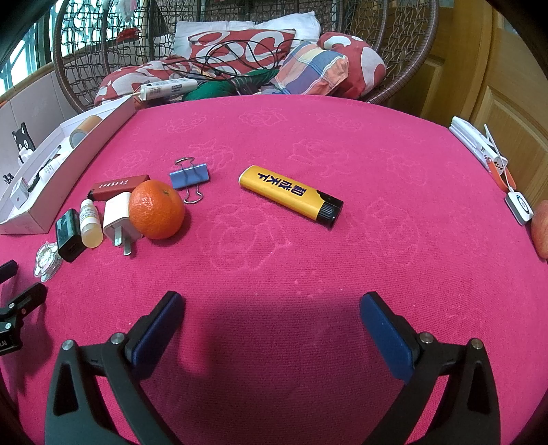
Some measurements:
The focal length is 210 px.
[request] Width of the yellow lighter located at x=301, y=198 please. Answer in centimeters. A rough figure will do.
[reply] Roughly 2 cm
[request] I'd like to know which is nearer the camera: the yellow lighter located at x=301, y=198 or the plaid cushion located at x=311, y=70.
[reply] The yellow lighter
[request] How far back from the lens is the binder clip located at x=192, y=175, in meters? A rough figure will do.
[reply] Roughly 0.16 m
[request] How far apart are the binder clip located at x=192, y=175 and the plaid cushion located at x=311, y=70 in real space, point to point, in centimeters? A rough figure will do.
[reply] Roughly 33 cm
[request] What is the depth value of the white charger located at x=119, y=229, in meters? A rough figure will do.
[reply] Roughly 0.12 m
